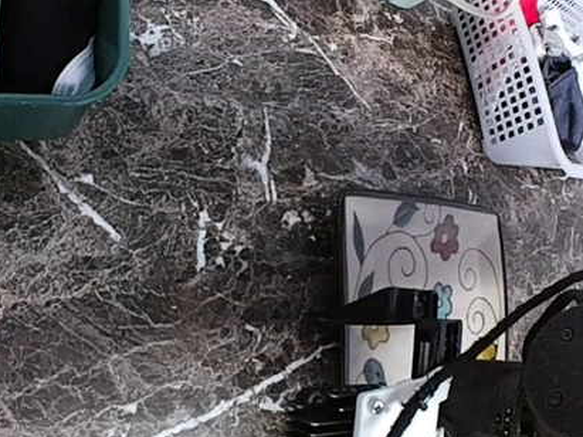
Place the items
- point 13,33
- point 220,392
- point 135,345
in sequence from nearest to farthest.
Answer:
point 13,33 → point 135,345 → point 220,392

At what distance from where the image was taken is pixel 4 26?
8.02 inches

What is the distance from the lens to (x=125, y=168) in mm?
287

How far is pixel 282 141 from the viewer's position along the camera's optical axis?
35.4 centimetres

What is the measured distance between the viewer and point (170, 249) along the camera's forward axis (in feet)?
0.97

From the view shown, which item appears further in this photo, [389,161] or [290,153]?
[389,161]

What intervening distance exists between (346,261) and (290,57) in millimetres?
166

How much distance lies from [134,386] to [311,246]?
0.521ft

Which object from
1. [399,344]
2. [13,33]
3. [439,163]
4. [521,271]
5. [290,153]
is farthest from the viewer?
[521,271]

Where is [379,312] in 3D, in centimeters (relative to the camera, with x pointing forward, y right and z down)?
(27.5, 5.1, 5.4)

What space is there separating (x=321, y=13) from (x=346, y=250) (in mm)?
211

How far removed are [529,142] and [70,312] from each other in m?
0.41

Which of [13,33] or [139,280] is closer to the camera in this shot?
[13,33]

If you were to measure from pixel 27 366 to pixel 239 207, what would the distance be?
0.17 m

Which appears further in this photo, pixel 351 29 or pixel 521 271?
pixel 521 271

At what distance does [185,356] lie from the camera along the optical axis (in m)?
0.29

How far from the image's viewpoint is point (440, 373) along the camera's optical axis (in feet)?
0.73

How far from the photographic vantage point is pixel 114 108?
0.945 feet

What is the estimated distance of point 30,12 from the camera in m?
0.21

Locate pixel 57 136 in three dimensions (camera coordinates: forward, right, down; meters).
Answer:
(0.254, -0.133, -0.047)

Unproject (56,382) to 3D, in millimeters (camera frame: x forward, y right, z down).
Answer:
(242, -132, 93)

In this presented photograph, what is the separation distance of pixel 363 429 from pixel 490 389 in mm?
84

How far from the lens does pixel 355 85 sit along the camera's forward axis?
40.6cm
